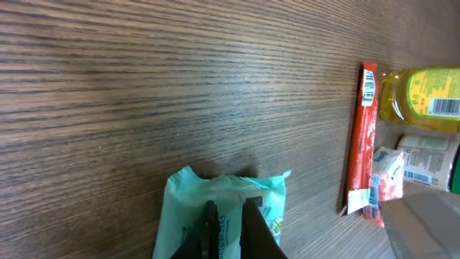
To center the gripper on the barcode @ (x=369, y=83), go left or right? Right.
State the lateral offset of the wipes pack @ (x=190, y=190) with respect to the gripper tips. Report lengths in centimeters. Left: 1.6 centimeters.
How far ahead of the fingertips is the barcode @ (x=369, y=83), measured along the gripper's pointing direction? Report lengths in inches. 5.5 inches.
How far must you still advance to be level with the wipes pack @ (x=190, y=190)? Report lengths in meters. 0.009 meters.
